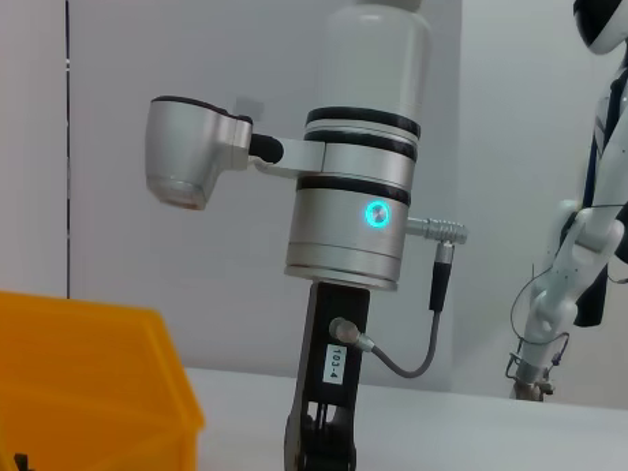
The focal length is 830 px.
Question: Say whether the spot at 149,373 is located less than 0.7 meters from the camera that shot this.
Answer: yes

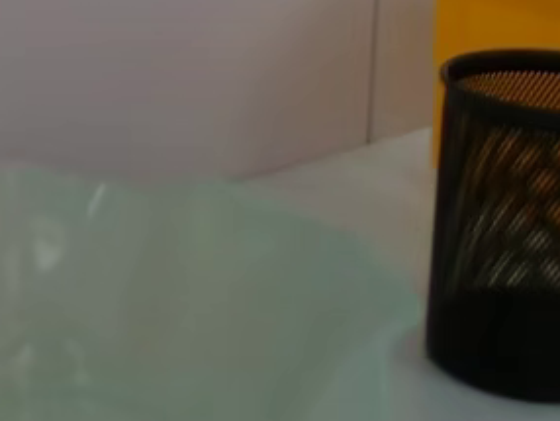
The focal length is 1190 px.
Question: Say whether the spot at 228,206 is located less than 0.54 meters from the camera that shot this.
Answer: yes

